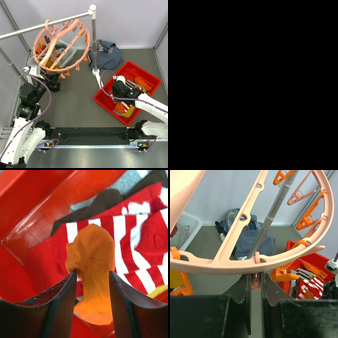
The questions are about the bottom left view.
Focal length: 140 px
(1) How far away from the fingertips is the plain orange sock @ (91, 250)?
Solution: It measures 2.7 cm.
